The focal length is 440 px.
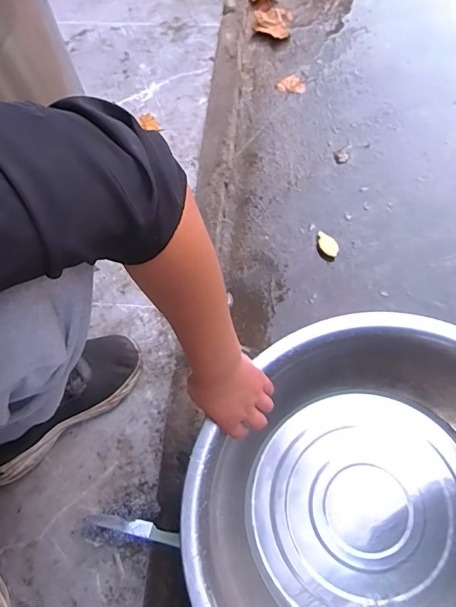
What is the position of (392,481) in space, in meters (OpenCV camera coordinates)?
(0.260, 0.285, 0.690)

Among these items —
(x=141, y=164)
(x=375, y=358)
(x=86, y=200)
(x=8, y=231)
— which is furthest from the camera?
(x=375, y=358)

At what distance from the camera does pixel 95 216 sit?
9.56 inches

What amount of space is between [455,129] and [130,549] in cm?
99.4

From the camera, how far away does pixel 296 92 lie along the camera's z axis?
99.1cm

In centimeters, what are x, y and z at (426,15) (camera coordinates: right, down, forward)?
(47.4, -68.6, 109.6)

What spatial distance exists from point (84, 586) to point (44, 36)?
70.7cm

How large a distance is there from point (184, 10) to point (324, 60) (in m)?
0.334

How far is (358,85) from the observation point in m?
1.007

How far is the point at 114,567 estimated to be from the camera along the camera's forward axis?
0.591m

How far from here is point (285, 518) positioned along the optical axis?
2.174ft

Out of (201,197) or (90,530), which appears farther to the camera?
(201,197)

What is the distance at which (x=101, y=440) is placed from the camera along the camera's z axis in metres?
0.659

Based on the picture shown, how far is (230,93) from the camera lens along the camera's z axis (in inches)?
35.67

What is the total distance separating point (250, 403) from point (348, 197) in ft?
1.708

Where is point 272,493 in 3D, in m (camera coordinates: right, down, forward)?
(0.069, 0.300, 0.677)

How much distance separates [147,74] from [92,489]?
0.824m

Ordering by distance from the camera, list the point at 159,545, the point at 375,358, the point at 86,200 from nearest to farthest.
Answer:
the point at 86,200
the point at 159,545
the point at 375,358

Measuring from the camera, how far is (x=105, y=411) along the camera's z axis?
669mm

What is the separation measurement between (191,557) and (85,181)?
45.2 cm

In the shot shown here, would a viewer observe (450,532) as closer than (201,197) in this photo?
Yes

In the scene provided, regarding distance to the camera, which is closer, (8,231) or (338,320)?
(8,231)

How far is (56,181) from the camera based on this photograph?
226 millimetres
